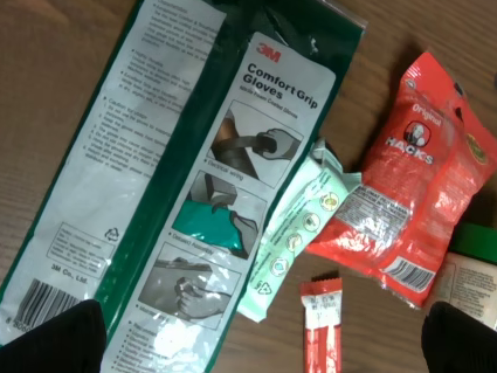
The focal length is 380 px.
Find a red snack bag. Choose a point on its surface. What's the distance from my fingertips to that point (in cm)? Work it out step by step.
Where the fingertips would meet: pixel (257, 323), depth: about 9.5 cm
Red snack bag: pixel (434, 158), depth: about 26.2 cm
Ahead = object depth - fingertip depth = 26.2 - 9.5 = 16.7 cm
Right of the fingertips: about 12.1 cm
Down from the fingertips: about -5.5 cm
Total distance = sqrt(ahead^2 + right^2 + down^2) = sqrt(16.7^2 + 12.1^2 + (-5.5)^2) = 21.3 cm
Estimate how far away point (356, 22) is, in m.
0.258
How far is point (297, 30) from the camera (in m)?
0.244
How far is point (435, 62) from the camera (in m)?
0.272
